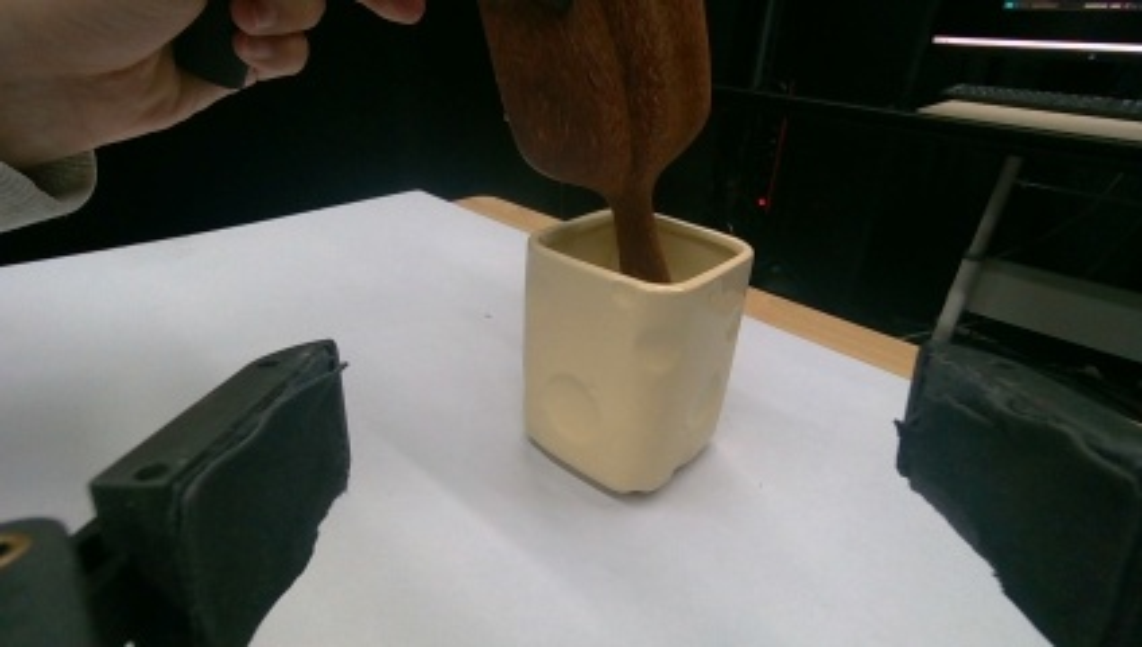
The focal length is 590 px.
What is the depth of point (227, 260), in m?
0.488
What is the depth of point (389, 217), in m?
0.608
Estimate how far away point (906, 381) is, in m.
0.378
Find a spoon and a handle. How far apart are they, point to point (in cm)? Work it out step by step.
Spoon: at (601, 60), depth ≈ 20.2 cm
Handle: at (208, 60), depth ≈ 22.0 cm
Gap in the image plane ≈ 14.8 cm
Depth gap = 22.0 - 20.2 = 1.8 cm
Total distance = √(gap in the image plane² + depth gap²) = √(14.8² + 1.8²) = 14.9 cm
